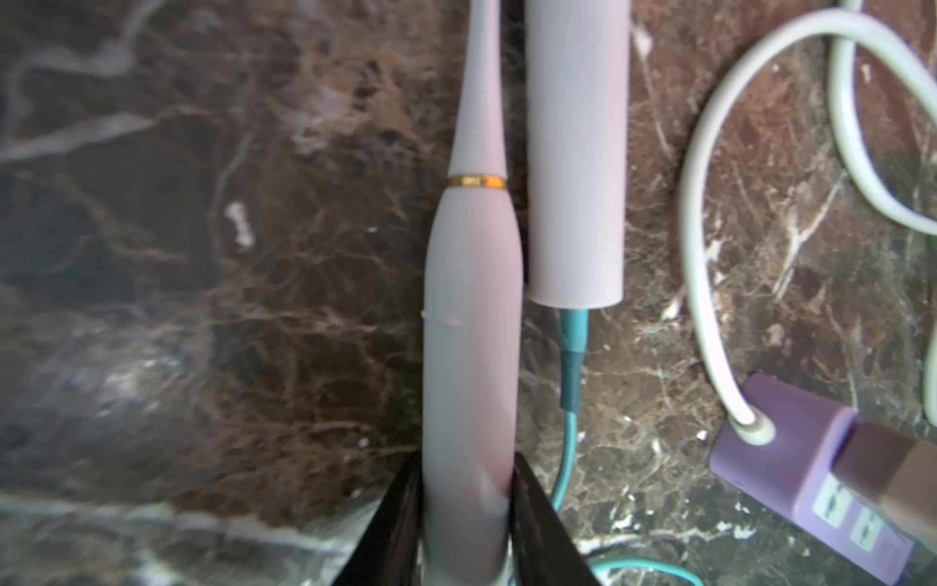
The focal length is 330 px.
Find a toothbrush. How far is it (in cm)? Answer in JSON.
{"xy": [466, 485], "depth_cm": 7.1}
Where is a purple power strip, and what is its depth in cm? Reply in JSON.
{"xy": [782, 472], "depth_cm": 12.3}
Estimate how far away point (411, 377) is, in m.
0.082
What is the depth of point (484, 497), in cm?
7.1
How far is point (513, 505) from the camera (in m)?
0.080
